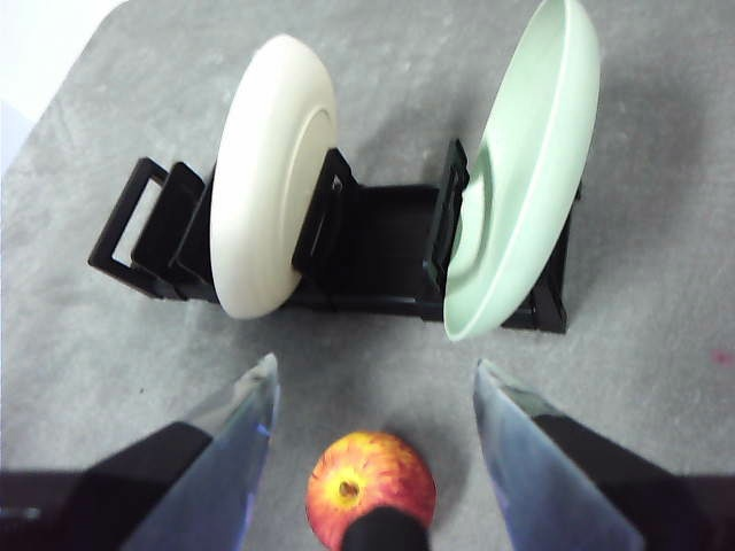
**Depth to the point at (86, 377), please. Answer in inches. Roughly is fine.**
The point at (86, 377) sits about 20 in away.

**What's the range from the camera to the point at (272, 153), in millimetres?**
Estimated at 288 mm.

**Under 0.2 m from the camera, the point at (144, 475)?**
yep

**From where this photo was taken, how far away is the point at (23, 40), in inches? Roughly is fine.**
That's 32 in.

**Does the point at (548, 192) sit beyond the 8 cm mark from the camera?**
yep

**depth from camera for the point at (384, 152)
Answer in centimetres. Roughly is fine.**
About 48 cm.

